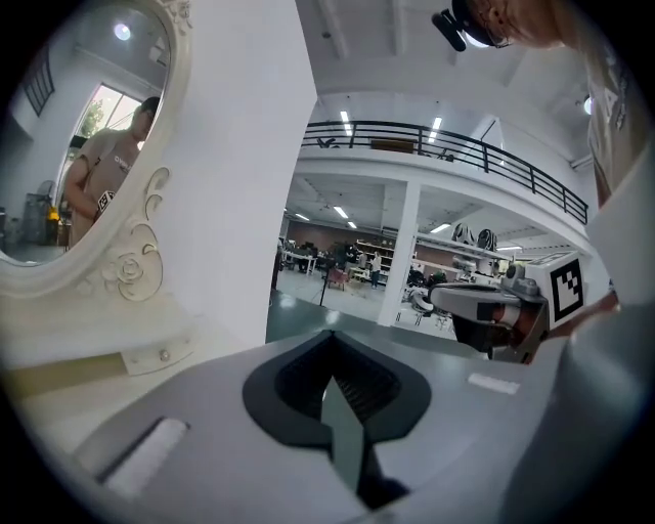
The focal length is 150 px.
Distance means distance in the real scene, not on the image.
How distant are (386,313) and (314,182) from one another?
9.817 ft

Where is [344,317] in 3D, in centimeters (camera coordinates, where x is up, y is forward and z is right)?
(-96.1, 236.6, 23.6)

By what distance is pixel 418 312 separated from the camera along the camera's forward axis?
217.5 centimetres

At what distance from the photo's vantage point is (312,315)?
219.3 cm

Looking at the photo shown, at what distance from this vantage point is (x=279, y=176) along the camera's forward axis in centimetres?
65.0

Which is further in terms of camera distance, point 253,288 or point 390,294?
point 390,294

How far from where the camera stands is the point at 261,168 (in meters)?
0.53

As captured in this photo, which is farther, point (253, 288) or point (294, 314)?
point (294, 314)

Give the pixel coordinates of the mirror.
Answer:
(82, 134)

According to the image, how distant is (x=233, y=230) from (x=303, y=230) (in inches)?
183.22

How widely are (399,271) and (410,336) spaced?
40.31 inches

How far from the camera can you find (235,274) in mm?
533

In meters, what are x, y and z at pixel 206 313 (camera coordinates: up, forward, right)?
(-0.185, 0.414, -0.407)

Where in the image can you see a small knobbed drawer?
(158, 356)

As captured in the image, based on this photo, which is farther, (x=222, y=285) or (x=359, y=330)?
(x=359, y=330)

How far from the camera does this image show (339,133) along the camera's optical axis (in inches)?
99.97

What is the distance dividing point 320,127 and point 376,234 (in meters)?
3.29

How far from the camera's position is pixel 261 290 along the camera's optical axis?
0.71 metres

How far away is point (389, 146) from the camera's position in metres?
2.32
